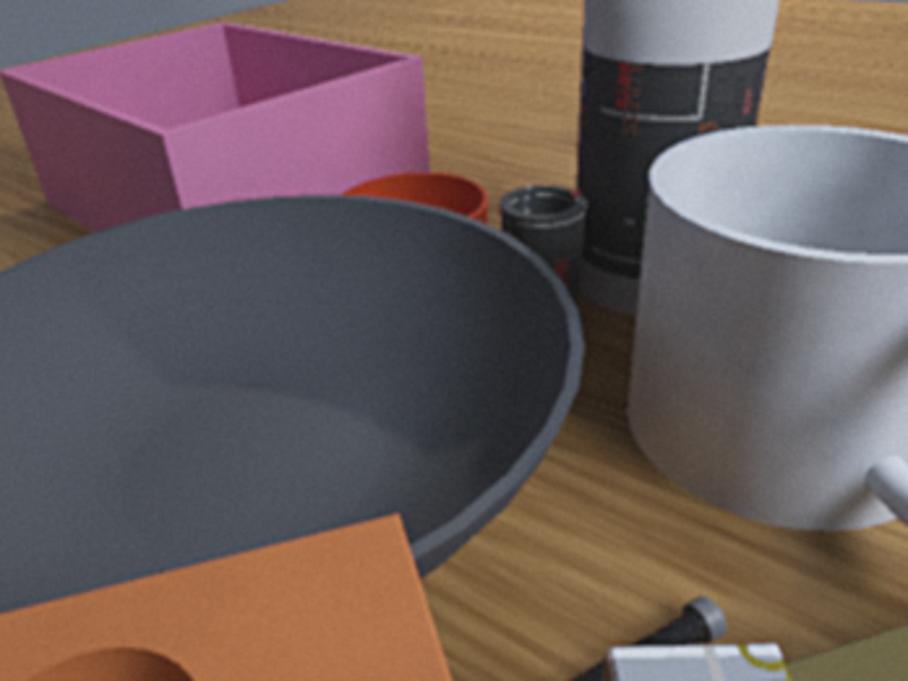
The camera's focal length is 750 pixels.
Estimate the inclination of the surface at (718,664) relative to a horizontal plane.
Around 0 deg.
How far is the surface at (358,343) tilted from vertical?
Around 61 deg.
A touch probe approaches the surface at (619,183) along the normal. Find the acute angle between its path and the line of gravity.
Around 90 deg.
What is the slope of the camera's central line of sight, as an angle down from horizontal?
Around 34 deg.
